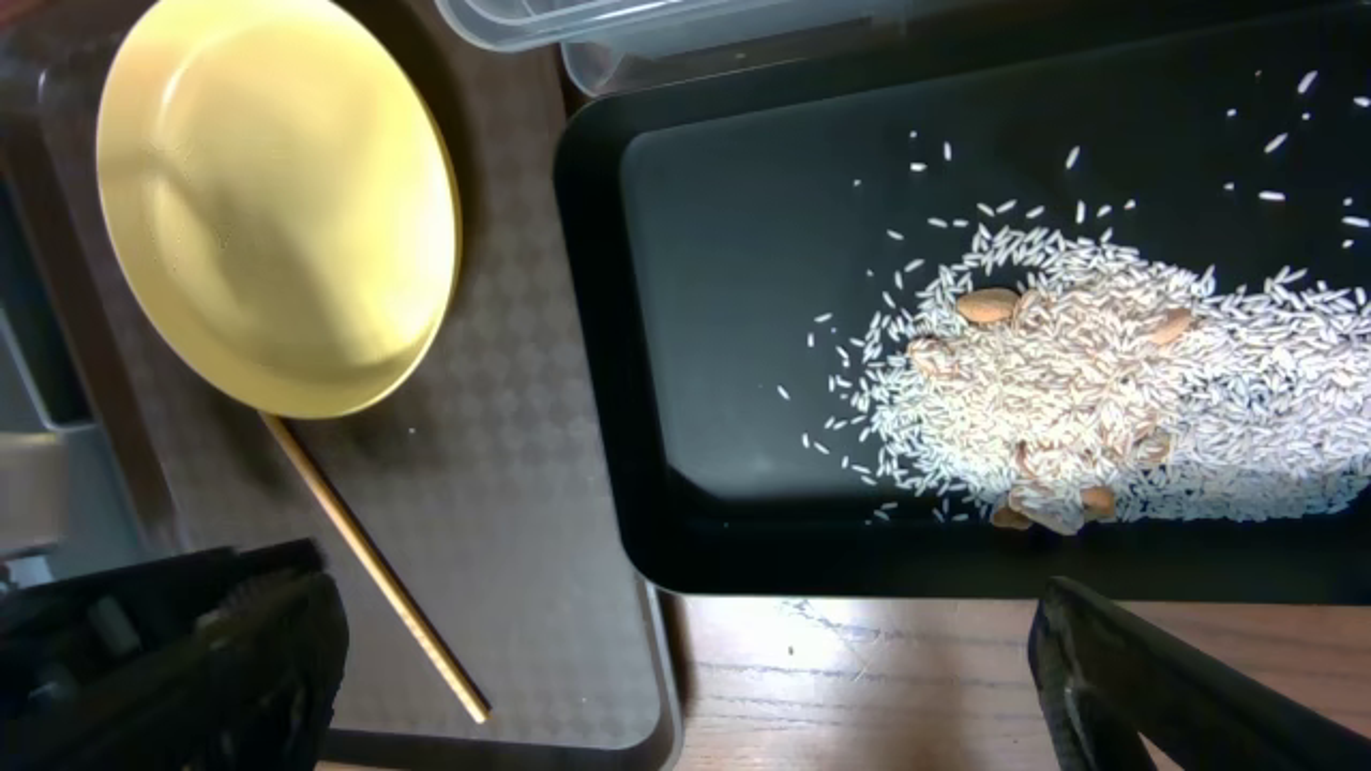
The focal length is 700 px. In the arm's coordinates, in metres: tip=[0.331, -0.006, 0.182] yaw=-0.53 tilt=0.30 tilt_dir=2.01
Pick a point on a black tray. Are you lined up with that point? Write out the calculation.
Black tray: at (725, 232)
Going straight down, the gripper lands at: (800, 349)
Offset right in the image ≈ -0.031 m
Offset up in the image ≈ 0.045 m
Image right, in the arm's axes = (cos(yaw), sin(yaw)) = (cos(-0.53), sin(-0.53)) = (0.863, -0.506)
Image up, in the arm's axes = (-sin(yaw), cos(yaw)) = (0.506, 0.863)
Move = offset right × image right + offset up × image up = -0.031 × (0.863, -0.506) + 0.045 × (0.506, 0.863) = (-0.004, 0.055) m
Target = tip + move = (0.331, -0.006) + (-0.004, 0.055) = (0.327, 0.049) m
Distance to move = √((-0.004)² + 0.055²) = 0.055 m
Lined up (within 0.02 m)? 0.055 ≥ 0.02, so no
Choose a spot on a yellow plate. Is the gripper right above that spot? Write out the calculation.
Yellow plate: at (279, 185)
Going straight down, the gripper lands at: (800, 349)
Offset right in the image ≈ -0.235 m
Offset up in the image ≈ 0.063 m
Image right, in the arm's axes = (cos(yaw), sin(yaw)) = (cos(-0.53), sin(-0.53)) = (0.863, -0.506)
Image up, in the arm's axes = (-sin(yaw), cos(yaw)) = (0.506, 0.863)
Move = offset right × image right + offset up × image up = -0.235 × (0.863, -0.506) + 0.063 × (0.506, 0.863) = (-0.171, 0.173) m
Target = tip + move = (0.331, -0.006) + (-0.171, 0.173) = (0.160, 0.167) m
Distance to move = √((-0.171)² + 0.173²) = 0.243 m
Lined up (within 0.02 m)? 0.243 ≥ 0.02, so no
